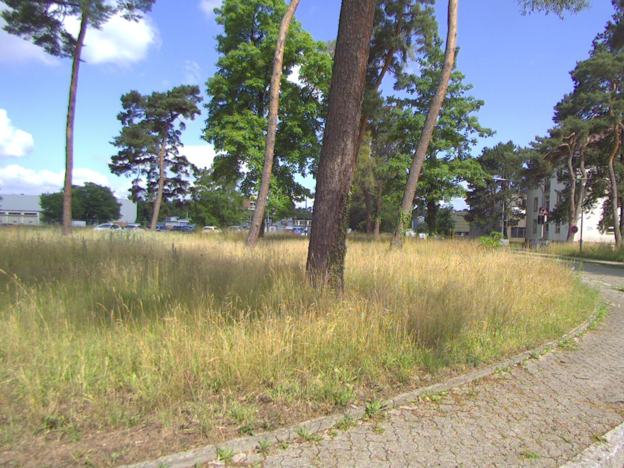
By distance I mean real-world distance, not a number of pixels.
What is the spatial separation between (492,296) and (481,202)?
72224 mm

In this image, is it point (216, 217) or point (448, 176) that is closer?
point (448, 176)

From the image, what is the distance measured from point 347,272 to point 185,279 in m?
2.78

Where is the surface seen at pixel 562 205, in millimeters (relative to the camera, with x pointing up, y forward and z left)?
(2518, 39444, -22709)

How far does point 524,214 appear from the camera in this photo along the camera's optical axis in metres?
75.6

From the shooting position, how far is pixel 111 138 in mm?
36538

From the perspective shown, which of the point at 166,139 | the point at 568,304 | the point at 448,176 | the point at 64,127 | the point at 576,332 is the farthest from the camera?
the point at 166,139

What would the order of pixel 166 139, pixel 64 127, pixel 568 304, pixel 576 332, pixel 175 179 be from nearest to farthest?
pixel 576 332 → pixel 568 304 → pixel 64 127 → pixel 166 139 → pixel 175 179

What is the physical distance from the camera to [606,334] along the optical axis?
6383 millimetres

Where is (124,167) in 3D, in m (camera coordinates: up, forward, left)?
(5.79, 41.52, 17.02)

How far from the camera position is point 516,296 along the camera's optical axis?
22.3ft

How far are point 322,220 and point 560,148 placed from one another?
40727mm

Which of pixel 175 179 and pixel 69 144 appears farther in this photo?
pixel 175 179

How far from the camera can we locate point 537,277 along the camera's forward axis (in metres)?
8.23

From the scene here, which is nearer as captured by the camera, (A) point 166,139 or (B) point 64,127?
(B) point 64,127

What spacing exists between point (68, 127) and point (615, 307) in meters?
30.7

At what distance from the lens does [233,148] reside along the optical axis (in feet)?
97.0

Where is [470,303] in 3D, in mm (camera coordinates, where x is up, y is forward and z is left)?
(-885, 5742, -2087)

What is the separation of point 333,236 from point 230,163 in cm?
2642

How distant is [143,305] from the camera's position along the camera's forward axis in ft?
18.8

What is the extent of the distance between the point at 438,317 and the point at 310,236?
2295 millimetres

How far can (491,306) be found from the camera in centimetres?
600

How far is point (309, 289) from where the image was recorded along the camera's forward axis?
632cm
